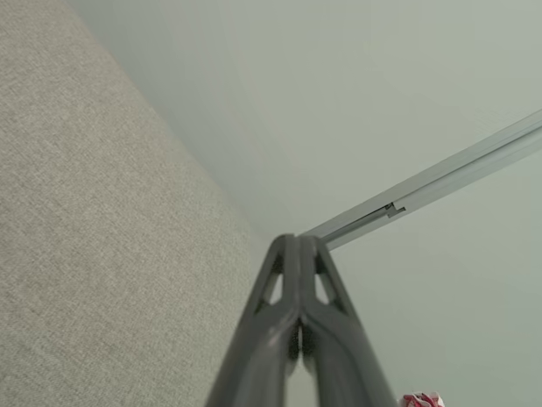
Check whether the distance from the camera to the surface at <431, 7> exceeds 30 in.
no
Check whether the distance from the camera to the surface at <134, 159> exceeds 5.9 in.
yes
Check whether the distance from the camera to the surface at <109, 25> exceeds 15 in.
yes
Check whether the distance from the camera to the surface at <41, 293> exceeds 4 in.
yes
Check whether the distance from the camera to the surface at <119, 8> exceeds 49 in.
no
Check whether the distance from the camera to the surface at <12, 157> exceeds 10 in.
no
